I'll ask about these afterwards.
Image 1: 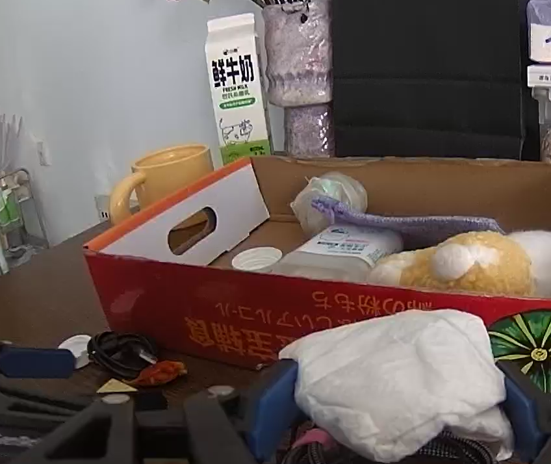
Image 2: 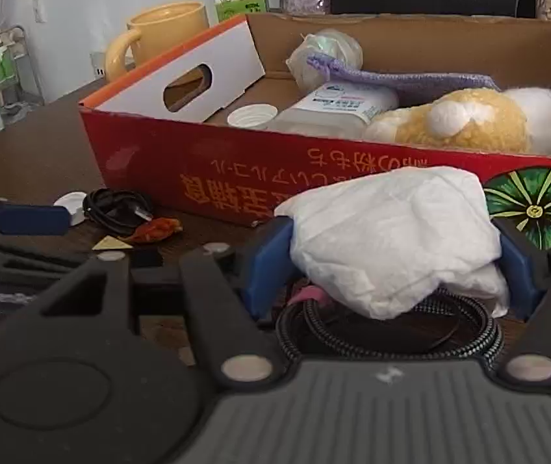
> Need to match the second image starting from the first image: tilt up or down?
Down
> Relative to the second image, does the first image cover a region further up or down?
Up
